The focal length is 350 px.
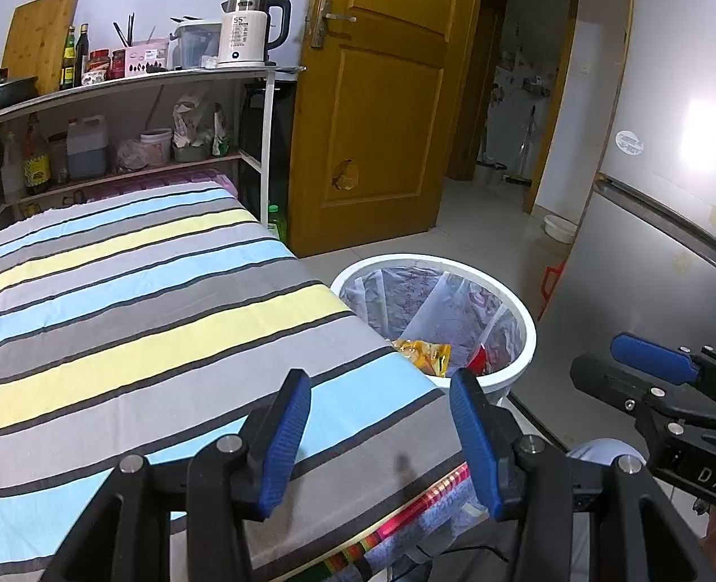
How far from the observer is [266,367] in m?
0.229

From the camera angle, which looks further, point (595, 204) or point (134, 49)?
point (134, 49)

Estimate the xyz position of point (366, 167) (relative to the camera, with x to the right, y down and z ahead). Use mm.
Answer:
(31, -488, 1319)

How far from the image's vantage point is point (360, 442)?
0.189 metres

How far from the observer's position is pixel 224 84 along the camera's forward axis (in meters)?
1.104

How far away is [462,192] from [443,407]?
2544mm

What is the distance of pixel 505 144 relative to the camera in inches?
120.87

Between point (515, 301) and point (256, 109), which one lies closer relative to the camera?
point (515, 301)

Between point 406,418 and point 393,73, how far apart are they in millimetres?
1300

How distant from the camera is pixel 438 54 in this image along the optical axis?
1.186 metres

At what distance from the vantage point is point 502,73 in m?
2.538

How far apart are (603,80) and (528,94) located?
152.6 cm

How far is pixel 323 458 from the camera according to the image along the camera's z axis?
0.579 feet

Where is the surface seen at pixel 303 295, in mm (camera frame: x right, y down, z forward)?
(-48, 4, 305)

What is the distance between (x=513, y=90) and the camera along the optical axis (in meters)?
2.739

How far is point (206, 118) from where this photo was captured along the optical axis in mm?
1048

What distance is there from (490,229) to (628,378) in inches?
77.63

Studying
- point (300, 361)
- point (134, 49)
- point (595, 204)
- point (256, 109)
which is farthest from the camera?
point (256, 109)

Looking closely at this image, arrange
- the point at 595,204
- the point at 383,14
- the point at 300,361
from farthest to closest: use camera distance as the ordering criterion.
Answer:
1. the point at 383,14
2. the point at 595,204
3. the point at 300,361

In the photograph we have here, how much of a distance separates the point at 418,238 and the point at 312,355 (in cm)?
148.9

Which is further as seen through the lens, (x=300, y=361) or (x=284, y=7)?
(x=284, y=7)

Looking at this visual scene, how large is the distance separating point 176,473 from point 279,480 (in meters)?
0.027

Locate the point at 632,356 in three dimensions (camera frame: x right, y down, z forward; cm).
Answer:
(15.8, 3.9, 15.2)
